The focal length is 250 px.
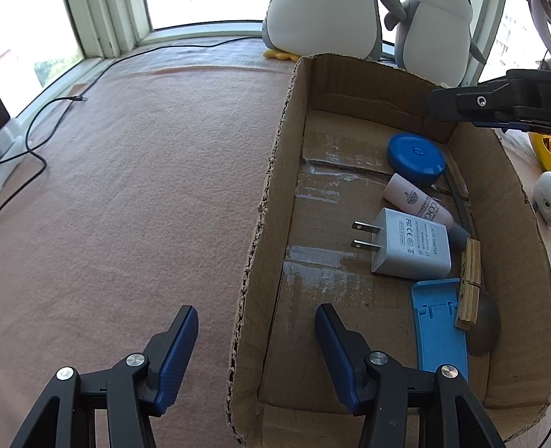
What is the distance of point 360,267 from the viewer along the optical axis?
5.46 inches

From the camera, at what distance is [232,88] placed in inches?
9.99

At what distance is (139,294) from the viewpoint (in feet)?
0.424

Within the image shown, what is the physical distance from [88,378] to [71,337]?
86 millimetres

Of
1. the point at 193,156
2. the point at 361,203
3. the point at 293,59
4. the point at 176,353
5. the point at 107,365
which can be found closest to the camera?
the point at 176,353

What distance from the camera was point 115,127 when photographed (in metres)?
0.220

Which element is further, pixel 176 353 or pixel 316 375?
pixel 316 375

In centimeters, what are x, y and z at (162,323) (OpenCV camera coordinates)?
(-6.2, 5.4, 12.1)

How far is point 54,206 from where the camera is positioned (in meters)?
0.163

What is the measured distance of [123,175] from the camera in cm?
18.0

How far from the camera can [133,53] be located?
14.60 inches

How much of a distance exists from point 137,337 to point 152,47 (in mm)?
530

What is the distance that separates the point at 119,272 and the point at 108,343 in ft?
0.151

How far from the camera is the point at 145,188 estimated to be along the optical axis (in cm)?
17.2

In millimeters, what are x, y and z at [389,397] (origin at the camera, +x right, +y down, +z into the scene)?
(34, 48, 55)

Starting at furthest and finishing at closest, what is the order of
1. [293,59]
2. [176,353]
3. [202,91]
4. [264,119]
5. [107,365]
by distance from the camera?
[293,59], [202,91], [264,119], [107,365], [176,353]

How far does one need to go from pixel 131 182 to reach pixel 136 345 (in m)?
0.125

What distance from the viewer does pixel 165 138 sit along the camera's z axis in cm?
20.4

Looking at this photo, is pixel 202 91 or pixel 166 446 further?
pixel 202 91

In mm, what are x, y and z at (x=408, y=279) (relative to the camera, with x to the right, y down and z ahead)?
(80, 31, 133)

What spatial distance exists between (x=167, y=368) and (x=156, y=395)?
1.2 cm

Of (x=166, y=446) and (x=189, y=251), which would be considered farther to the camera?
(x=189, y=251)

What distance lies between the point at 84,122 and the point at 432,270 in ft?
1.240
